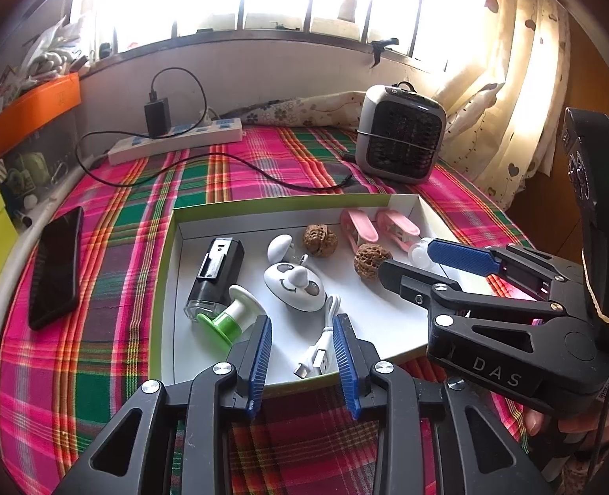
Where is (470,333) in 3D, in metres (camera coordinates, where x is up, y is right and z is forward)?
(-0.030, 0.060, 0.068)

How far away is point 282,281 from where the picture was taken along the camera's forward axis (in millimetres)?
155

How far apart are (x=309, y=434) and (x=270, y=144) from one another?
0.398m

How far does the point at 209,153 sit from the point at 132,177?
12.5 cm

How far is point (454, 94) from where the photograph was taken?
0.411 meters

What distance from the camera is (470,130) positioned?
57.8cm

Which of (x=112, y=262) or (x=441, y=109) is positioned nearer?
(x=112, y=262)

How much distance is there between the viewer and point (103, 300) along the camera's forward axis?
0.486ft

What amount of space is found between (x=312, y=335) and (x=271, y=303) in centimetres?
3.7

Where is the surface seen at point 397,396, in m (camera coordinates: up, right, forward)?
(-0.045, 0.029, 0.060)

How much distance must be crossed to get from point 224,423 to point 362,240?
6.73 inches

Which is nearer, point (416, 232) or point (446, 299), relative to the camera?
point (446, 299)

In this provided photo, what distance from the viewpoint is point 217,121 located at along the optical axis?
0.399 meters

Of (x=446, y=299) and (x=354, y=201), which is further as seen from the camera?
(x=354, y=201)

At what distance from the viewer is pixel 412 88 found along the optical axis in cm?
28.2

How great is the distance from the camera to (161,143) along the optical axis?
0.335m

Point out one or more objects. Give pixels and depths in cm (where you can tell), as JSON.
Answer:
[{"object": "white USB cable", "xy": [321, 346]}, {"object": "green-rimmed white tray", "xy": [384, 327], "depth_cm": 16.3}, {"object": "green-and-white knob", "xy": [231, 318], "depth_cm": 12.9}, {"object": "black lighter-like block", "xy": [217, 275], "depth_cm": 15.1}]

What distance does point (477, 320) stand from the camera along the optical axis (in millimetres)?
73
